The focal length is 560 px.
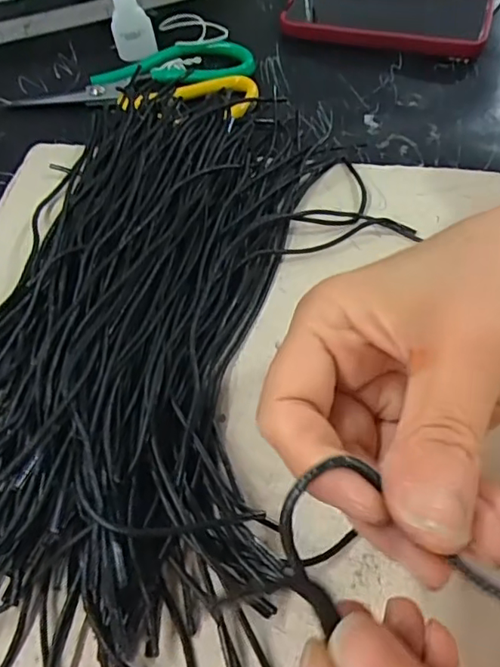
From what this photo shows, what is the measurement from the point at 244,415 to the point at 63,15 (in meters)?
0.409

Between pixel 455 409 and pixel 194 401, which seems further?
pixel 194 401

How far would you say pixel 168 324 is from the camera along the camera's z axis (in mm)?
263

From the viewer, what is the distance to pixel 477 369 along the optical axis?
0.137m

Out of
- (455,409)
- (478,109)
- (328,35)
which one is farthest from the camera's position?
(328,35)

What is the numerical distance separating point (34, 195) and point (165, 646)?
26.2 centimetres

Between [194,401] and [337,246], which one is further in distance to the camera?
[337,246]

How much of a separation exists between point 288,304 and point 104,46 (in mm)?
323

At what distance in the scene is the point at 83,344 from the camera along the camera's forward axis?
0.818 ft

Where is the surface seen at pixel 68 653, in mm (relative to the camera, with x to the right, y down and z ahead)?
(-66, 116, 214)

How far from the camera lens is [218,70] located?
418 millimetres

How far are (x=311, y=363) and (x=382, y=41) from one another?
14.68 inches

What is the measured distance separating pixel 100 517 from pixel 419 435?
12.8 cm

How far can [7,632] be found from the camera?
0.221 meters

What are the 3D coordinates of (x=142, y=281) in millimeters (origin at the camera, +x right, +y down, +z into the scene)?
(-52, -25, 269)

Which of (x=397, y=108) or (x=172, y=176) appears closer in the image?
(x=172, y=176)

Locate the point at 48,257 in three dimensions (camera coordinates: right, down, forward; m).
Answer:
(-0.101, -0.039, 0.281)

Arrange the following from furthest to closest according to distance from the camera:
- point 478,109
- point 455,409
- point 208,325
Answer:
point 478,109, point 208,325, point 455,409

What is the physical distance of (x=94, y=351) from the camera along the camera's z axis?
24.9cm

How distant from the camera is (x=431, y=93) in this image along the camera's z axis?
1.336 feet

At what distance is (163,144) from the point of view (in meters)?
0.323

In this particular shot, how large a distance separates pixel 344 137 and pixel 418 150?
0.054m

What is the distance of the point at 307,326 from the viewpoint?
164 mm
